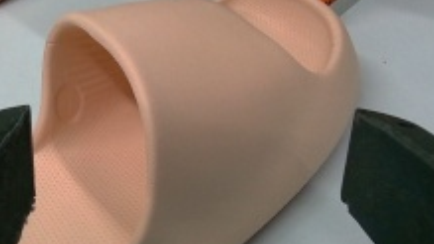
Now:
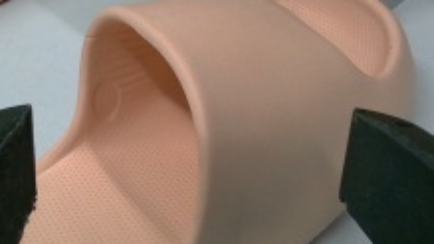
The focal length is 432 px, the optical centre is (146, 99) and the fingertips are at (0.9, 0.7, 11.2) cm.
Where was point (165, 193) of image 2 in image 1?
[126, 190]
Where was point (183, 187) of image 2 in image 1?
[144, 184]
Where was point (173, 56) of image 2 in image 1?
[123, 57]
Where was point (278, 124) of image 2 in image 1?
[223, 119]
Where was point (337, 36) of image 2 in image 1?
[288, 38]
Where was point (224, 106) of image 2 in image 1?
[171, 103]
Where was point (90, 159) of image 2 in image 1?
[54, 160]
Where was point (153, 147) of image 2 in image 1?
[115, 148]
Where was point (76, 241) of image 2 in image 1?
[39, 235]
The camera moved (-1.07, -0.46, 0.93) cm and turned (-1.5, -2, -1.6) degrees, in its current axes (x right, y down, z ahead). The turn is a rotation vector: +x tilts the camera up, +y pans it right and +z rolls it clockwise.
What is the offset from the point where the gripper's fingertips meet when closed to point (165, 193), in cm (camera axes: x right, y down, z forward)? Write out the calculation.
In image 1: (126, 190)
Lens distortion: small
Corrected for the turn = (126, 190) rotated by (1.5, 2, 1.6) degrees = (139, 178)
Shift in x = 139 - 165 = -26 px
Pixels from centre = 139 - 146 = -7 px
Depth = (focal length · move right - pixels from centre · move ahead) / shift = (432 · (-1.07) - (-7) · 0.93) / (-26) = (-462.24 - (-6.51)) / (-26) = -455.73 / (-26) = 17.5 cm
Right of the camera = (x - centre x) · depth / focal length = (165 - 146) · 17.5 / 432 = 0.8 cm
Down from the camera = (y - centre y) · depth / focal length = (193 - 99) · 17.5 / 432 = 3.8 cm
From the fingertips = (right, down, depth) - fingertips = (0.8, 3.8, 17.5) - (0.9, 0.7, 11.2) = (-0.1, 3.1, 6.3) cm
Between the fingers? no
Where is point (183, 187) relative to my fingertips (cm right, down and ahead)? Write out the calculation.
In image 1: (144, 184)
Lens distortion: small
Corrected for the turn = (144, 184) rotated by (1.5, 2, 1.6) degrees = (157, 172)
Shift in x = 157 - 183 = -26 px
Pixels from centre = 157 - 146 = 11 px
Depth = (focal length · move right - pixels from centre · move ahead) / shift = (432 · (-1.07) - 11 · 0.93) / (-26) = (-462.24 - 10.23) / (-26) = -472.47 / (-26) = 18.2 cm
Right of the camera = (x - centre x) · depth / focal length = (183 - 146) · 18.2 / 432 = 1.6 cm
Down from the camera = (y - centre y) · depth / focal length = (187 - 99) · 18.2 / 432 = 3.7 cm
From the fingertips = (right, down, depth) - fingertips = (1.6, 3.7, 18.2) - (0.9, 0.7, 11.2) = (0.7, 3.0, 7.0) cm
Between the fingers? no
